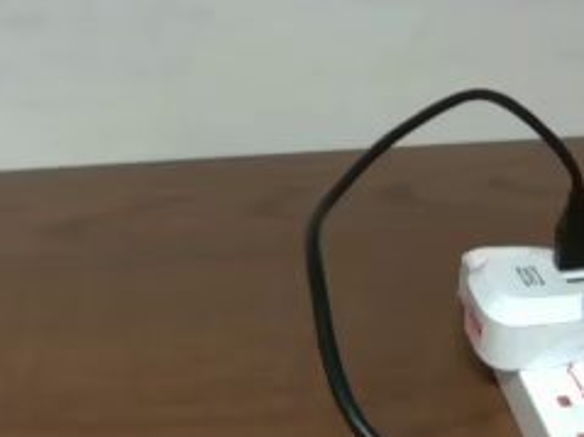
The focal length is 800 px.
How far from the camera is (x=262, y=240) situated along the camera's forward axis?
1.654ft

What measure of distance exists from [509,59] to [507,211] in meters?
0.138

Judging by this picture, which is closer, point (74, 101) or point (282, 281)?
point (282, 281)

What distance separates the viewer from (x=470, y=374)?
14.92 inches

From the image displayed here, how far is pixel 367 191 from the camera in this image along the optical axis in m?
0.564

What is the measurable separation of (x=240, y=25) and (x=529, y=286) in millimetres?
322

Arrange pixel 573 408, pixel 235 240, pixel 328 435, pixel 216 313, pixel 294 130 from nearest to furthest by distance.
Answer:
1. pixel 573 408
2. pixel 328 435
3. pixel 216 313
4. pixel 235 240
5. pixel 294 130

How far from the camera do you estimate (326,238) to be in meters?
0.505

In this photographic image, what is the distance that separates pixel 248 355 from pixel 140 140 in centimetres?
26.8

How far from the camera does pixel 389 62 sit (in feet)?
1.971

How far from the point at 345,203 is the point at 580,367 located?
23.6cm

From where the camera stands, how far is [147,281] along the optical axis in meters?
0.467

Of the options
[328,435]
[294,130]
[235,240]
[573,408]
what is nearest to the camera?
[573,408]

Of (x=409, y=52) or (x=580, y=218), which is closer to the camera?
(x=580, y=218)

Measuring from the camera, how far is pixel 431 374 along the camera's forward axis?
38.0 cm

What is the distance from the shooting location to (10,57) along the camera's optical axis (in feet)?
1.896

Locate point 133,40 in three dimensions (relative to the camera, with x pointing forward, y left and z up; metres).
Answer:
(0.580, 0.114, 0.127)

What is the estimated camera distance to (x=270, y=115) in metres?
0.614

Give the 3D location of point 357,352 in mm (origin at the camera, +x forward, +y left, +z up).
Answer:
(398, -33, -68)

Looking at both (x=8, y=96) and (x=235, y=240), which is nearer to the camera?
(x=235, y=240)

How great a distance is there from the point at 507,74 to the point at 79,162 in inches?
13.17

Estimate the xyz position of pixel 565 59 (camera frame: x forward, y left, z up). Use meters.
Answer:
(0.608, -0.206, 0.119)

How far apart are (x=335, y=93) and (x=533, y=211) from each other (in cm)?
17.5
